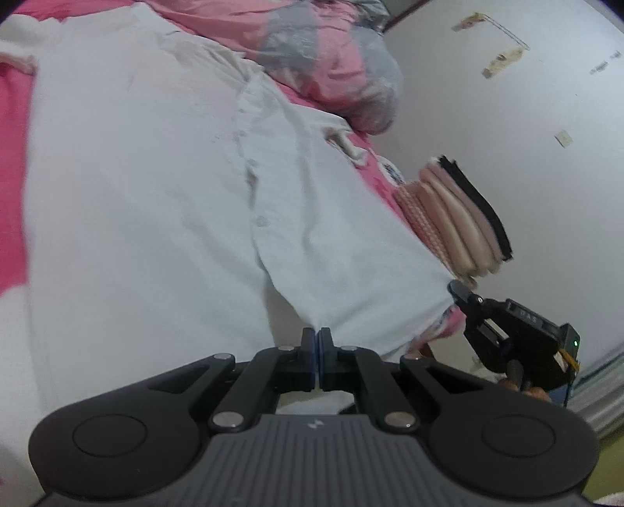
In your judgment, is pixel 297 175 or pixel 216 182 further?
pixel 297 175

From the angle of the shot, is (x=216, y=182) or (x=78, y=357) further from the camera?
(x=216, y=182)

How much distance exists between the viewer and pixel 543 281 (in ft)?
3.77

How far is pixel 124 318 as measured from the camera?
11.4cm

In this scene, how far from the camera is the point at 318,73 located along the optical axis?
1.886 ft

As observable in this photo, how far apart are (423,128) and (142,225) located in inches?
70.29

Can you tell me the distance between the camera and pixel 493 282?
4.332ft

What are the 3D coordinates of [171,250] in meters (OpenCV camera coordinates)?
(-0.082, -0.010, 0.154)

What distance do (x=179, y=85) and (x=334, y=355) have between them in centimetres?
33.0

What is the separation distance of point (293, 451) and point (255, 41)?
2.143 feet

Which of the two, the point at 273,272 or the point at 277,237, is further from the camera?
the point at 277,237

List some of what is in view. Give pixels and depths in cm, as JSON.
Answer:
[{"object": "white button-front shirt", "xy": [164, 187], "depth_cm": 17.3}]

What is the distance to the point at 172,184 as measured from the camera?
0.18 meters

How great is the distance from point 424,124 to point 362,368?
1.82 m

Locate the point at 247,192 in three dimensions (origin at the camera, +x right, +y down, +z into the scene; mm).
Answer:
(-57, -65, 243)

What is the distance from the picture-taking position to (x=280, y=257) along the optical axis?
0.21m

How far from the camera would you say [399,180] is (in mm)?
884

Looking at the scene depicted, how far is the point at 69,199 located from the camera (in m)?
0.11
